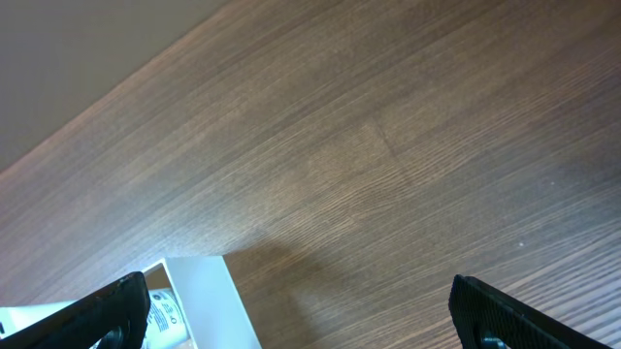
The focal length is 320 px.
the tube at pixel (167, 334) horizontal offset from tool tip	11.6 cm left
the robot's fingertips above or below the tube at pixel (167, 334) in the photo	above
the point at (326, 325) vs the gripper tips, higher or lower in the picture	lower
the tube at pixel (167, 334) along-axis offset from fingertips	10.6 cm
